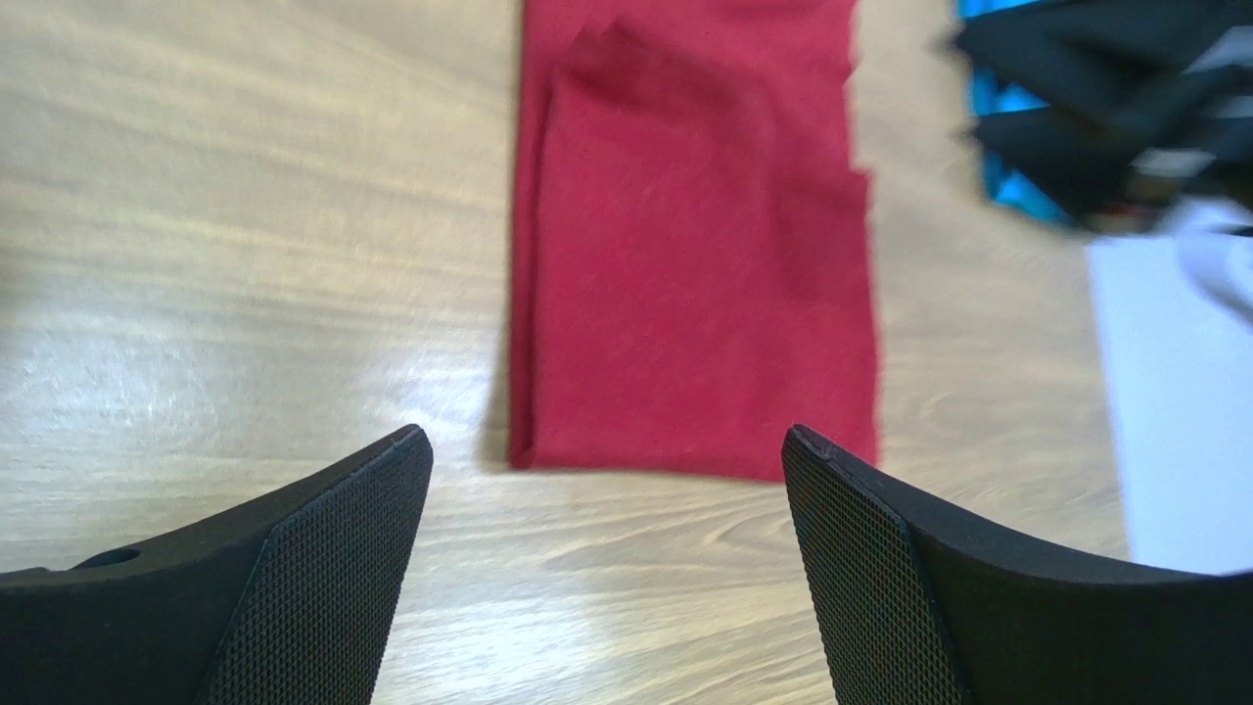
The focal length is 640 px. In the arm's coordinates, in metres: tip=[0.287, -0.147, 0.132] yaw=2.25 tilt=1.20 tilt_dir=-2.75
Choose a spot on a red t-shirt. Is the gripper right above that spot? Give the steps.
Red t-shirt: pixel (691, 264)
Going straight down, the gripper lands at: (431, 468)
Gap right in the picture ≈ 0.128 m
Gap up in the picture ≈ 0.111 m
Picture right, in the arm's axes = (cos(yaw), sin(yaw)) = (cos(2.25), sin(2.25)) = (-0.628, 0.778)
Picture up, in the arm's axes = (-sin(yaw), cos(yaw)) = (-0.778, -0.628)
Move = gap right * picture right + gap up * picture up = 0.128 * (-0.628, 0.778) + 0.111 * (-0.778, -0.628) = (-0.167, 0.030) m
New position = tip + move = (0.287, -0.147) + (-0.167, 0.030) = (0.120, -0.117) m
Distance to move = sqrt((-0.167)^2 + 0.030^2) = 0.170 m
Lined up (within 0.02 m)? 0.170 >= 0.02, so no
